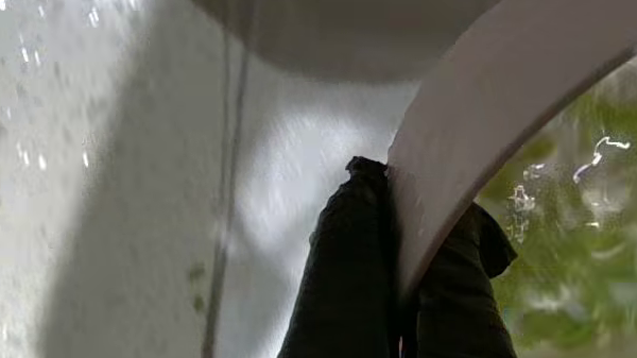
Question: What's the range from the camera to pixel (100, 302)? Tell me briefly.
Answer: Roughly 28 centimetres.

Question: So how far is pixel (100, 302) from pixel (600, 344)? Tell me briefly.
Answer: ~20 centimetres

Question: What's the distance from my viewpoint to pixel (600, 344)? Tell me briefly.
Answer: The camera is 17 centimetres from pixel (600, 344).

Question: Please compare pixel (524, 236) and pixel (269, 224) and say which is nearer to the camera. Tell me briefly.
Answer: Pixel (524, 236), it seems.

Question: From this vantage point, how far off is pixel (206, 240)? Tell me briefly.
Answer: Maybe 27 centimetres.

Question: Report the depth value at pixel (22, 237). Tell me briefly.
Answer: Approximately 26 centimetres.

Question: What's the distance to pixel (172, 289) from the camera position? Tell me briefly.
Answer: About 28 centimetres.

